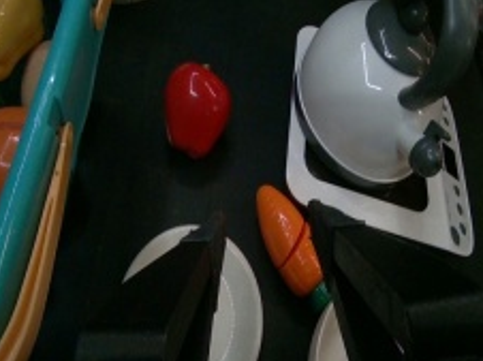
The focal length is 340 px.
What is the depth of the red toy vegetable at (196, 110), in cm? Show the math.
Actual size ~ 4.9 cm
Opposite edges: (165, 110), (229, 110)
Apparent size = 229 - 165 = 64 px
Distance = focal length * actual size / apparent size = 340 * 4.9 / 64 = 26.0 cm
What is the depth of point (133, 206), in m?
0.251
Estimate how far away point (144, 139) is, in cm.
27.3
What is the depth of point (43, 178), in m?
0.120
